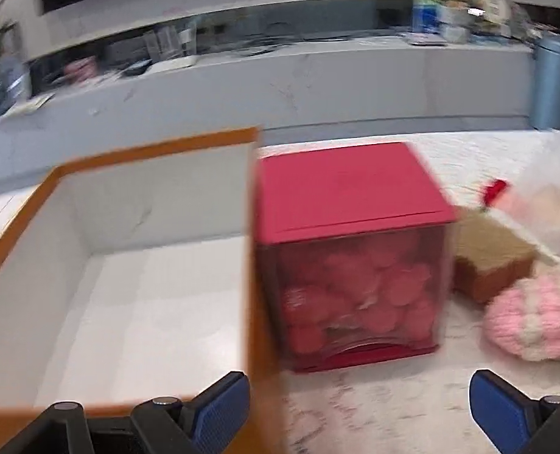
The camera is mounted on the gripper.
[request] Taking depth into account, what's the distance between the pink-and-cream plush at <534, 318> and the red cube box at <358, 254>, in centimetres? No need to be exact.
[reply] 13 cm
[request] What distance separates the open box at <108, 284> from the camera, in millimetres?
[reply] 439 mm
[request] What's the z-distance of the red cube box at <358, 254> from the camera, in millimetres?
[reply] 274 mm
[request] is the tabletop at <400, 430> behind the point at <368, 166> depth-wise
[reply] Nope
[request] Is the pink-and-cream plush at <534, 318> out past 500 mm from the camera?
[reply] Nope
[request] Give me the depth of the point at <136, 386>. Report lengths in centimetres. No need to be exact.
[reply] 33 cm
